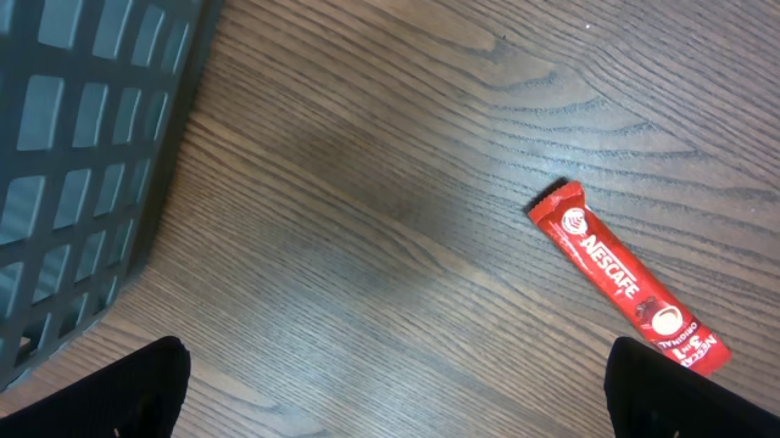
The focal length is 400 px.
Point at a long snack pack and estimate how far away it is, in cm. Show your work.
Location: (664, 321)
Opposite edges: (549, 194), (715, 369)
Span in the image = √((715 − 549)² + (369 − 194)²) = 241 px
True span ≈ 15.0 cm
Depth = focal length × true span ÷ span in the image = 400 × 15.0 ÷ 241 = 24.9 cm
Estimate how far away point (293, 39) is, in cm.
23.8
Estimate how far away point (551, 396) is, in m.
0.265
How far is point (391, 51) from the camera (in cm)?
23.4
